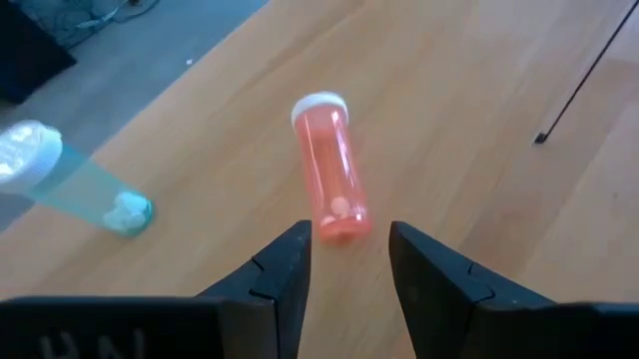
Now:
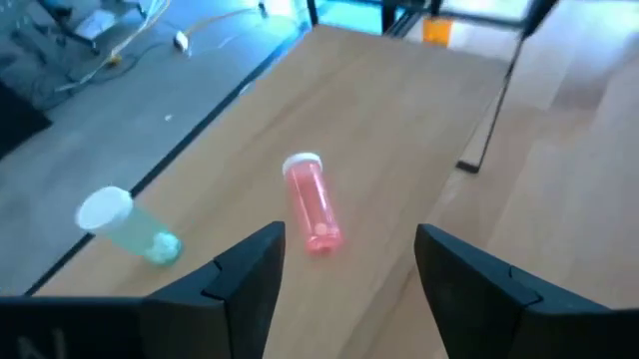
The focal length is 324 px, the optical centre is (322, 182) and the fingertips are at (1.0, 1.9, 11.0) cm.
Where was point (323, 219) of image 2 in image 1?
[344, 192]
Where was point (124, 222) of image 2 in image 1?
[49, 178]
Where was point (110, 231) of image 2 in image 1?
[28, 190]
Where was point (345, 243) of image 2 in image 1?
[373, 229]
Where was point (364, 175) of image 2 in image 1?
[405, 131]
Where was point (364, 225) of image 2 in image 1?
[402, 204]
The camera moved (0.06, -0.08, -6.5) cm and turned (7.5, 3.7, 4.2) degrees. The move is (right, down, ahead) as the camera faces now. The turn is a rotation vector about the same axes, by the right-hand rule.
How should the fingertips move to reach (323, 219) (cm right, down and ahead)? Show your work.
In image 1: (344, 192)
Lens distortion: small
With the camera's turn undone = (344, 192) rotated by (-7.5, -3.7, -4.2) degrees = (325, 234)
Disparity in y = 234 - 219 = 15 px
Pixels from centre = 234 - 182 = 52 px
Depth = (focal length × move down - pixels from centre × move ahead) / disparity = (324 × (-0.08) - 52 × (-6.5)) / 15 = (-25.92 - (-338)) / 15 = 312.08 / 15 = 20.8 cm
Right of the camera = (x - centre x) × depth / focal length = (323 - 322) × 20.8 / 324 = 0.1 cm
Down from the camera = (y - centre y) × depth / focal length = (219 - 182) × 20.8 / 324 = 2.4 cm
From the fingertips = (right, down, depth) - fingertips = (0.1, 2.4, 20.8) - (1.0, 1.9, 11.0) = (-0.9, 0.5, 9.8) cm
Would closing now pinch that exact spot? no
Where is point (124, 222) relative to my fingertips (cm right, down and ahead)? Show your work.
In image 1: (49, 178)
Lens distortion: small
With the camera's turn undone = (49, 178) rotated by (-7.5, -3.7, -4.2) degrees = (10, 244)
Disparity in x = 10 - 124 = -114 px
Pixels from centre = 10 - 322 = -312 px
Depth = (focal length × move right - pixels from centre × move ahead) / disparity = (324 × 0.06 - (-312) × (-6.5)) / (-114) = (19.44 - 2028) / (-114) = -2008.56 / (-114) = 17.6 cm
Right of the camera = (x - centre x) × depth / focal length = (124 - 322) × 17.6 / 324 = -10.8 cm
Down from the camera = (y - centre y) × depth / focal length = (222 - 182) × 17.6 / 324 = 2.2 cm
From the fingertips = (right, down, depth) - fingertips = (-10.8, 2.2, 17.6) - (1.0, 1.9, 11.0) = (-11.8, 0.3, 6.6) cm
Would closing now pinch that exact spot? no
